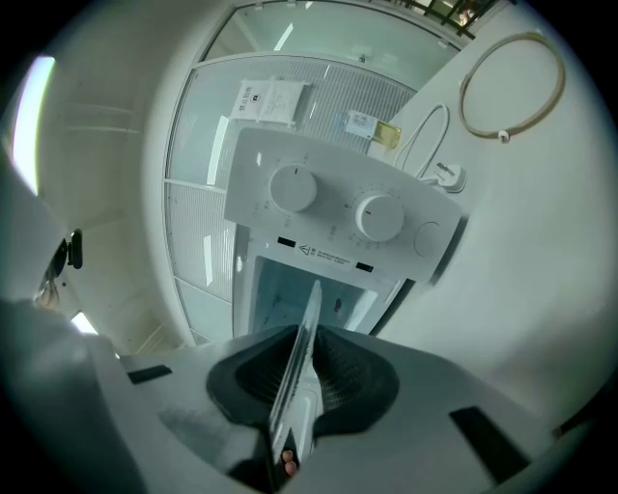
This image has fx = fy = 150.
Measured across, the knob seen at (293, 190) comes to 4 centimeters.
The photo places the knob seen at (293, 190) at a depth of 11 centimeters.
